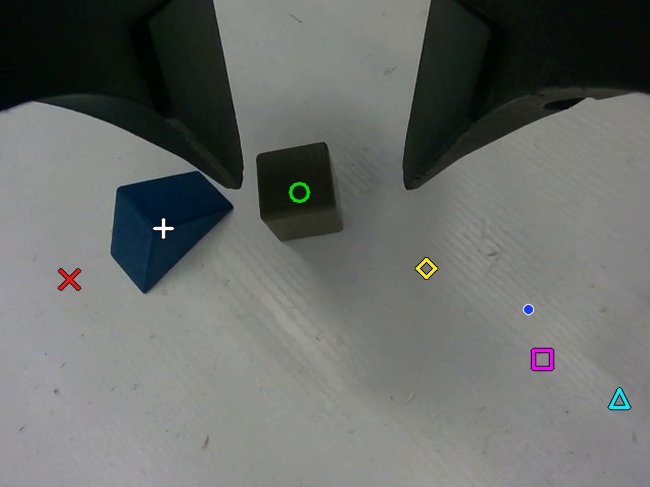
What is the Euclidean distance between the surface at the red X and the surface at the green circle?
121 mm

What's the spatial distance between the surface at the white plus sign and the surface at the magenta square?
152 mm

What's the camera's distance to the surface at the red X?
187 mm

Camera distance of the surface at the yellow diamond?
162 mm

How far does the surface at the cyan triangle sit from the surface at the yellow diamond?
79 mm

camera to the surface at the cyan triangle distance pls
139 mm

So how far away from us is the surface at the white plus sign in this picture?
158 mm

